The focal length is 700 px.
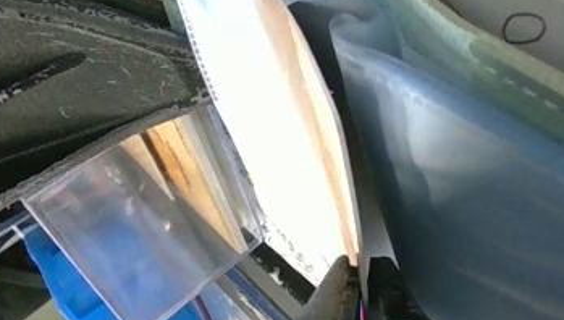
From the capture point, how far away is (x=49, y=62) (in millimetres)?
164

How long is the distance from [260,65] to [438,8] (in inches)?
2.49

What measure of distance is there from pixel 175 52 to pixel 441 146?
8.6 centimetres

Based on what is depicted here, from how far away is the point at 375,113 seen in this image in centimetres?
10.9

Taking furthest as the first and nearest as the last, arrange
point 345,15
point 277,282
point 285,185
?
point 277,282, point 285,185, point 345,15

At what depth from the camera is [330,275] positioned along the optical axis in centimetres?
12.5

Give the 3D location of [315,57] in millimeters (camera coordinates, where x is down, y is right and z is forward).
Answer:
(-18, 6, 122)

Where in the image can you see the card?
(311, 123)

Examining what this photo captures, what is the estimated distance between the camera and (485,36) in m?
0.09

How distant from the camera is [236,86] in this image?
6.59 inches

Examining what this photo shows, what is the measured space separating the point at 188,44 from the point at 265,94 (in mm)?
25

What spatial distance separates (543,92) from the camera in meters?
0.08

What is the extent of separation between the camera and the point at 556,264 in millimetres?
93

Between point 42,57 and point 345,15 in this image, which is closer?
point 345,15

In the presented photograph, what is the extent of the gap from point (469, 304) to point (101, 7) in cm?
10.3

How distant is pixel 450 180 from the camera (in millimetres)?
103

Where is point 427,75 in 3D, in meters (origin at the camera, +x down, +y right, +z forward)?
(-0.012, 0.021, 0.100)

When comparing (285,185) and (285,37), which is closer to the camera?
(285,37)
